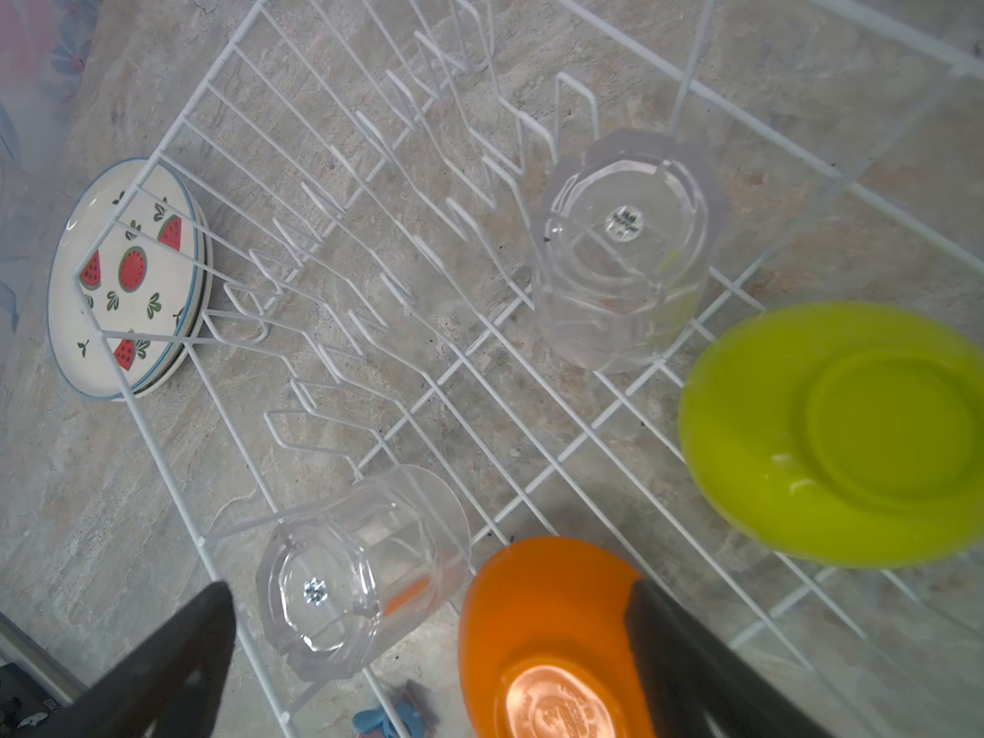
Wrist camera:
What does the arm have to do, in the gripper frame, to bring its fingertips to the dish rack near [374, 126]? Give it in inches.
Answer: left: 1.6 in / up: 4.0 in / forward: 12.6 in
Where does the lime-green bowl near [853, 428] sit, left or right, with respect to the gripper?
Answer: right
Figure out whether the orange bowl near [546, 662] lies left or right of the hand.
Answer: right
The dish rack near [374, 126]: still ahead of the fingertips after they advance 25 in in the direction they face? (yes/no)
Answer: no
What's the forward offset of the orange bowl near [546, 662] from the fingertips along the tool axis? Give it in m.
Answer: 0.041 m
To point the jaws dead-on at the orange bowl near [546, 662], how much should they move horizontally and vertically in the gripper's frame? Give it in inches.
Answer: right: 2.0 in / down: 3.6 in
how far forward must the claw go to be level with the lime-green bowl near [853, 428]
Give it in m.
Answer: 0.058 m
